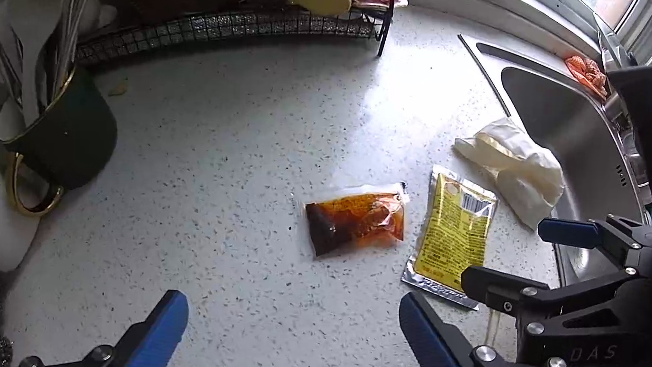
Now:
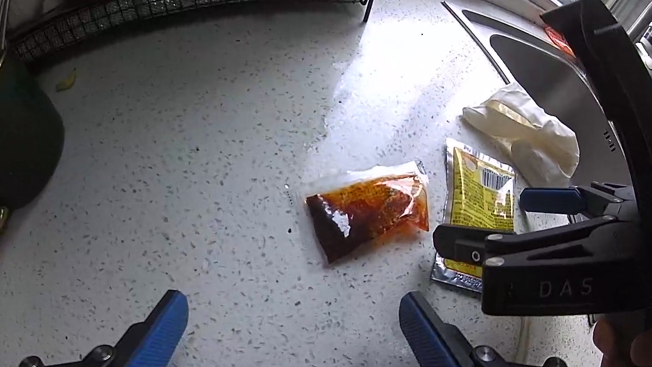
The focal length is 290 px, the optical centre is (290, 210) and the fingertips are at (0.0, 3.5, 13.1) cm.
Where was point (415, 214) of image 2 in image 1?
[390, 225]
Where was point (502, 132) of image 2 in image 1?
[489, 162]
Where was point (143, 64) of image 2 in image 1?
[186, 83]
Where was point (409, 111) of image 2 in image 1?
[403, 140]
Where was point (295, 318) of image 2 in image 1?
[285, 295]
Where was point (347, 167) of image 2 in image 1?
[341, 184]
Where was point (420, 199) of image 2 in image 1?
[397, 213]
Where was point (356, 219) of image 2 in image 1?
[341, 225]
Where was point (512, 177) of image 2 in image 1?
[492, 203]
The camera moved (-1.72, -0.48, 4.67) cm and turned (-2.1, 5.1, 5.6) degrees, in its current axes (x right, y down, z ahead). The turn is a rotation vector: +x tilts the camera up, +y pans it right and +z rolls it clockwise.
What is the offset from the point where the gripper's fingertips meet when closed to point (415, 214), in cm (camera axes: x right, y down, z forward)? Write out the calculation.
Match in image 1: (390, 225)
Lens distortion: small
With the camera's turn undone = (390, 225) rotated by (2.1, -5.1, -5.6) degrees = (362, 206)
Disparity in x = 362 - 415 = -53 px
Pixels from centre = 362 - 290 = 72 px
Depth = (focal length * move right - pixels from centre * move ahead) / disparity = (290 * (-1.72) - 72 * 4.67) / (-53) = (-498.8 - 336.24) / (-53) = -835.04 / (-53) = 15.8 cm
Right of the camera ≈ 7.3 cm
Down from the camera ≈ 0.2 cm
From the fingertips = (right, down, depth) - fingertips = (7.3, 0.2, 15.8) - (0.0, 3.5, 13.1) = (7.3, -3.3, 2.7) cm
Between the fingers? no
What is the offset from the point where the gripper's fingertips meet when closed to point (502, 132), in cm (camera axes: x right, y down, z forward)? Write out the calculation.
Match in image 1: (489, 162)
Lens distortion: too large to triangulate
Depth by eye ≈ 18.8 cm
Right of the camera ≈ 17.8 cm
Down from the camera ≈ -6.5 cm
From the fingertips = (right, down, depth) - fingertips = (17.8, -6.5, 18.8) - (0.0, 3.5, 13.1) = (17.8, -10.0, 5.7) cm
Between the fingers? no
